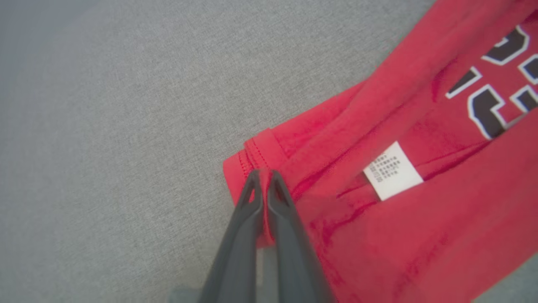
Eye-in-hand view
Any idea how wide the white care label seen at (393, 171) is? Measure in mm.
Approx. 27 mm.
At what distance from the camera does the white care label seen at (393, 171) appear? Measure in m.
Approx. 0.12 m.
